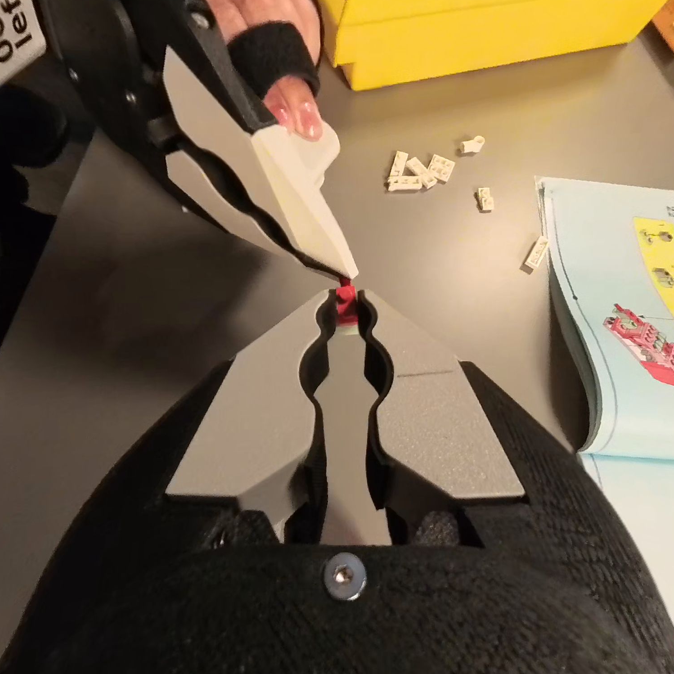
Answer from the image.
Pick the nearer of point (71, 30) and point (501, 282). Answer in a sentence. The closer one is point (71, 30).
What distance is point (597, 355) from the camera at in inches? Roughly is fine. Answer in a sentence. It's roughly 7 inches from the lens.
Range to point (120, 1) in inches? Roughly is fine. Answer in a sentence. It's 5 inches away.
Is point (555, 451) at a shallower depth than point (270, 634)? Nope.
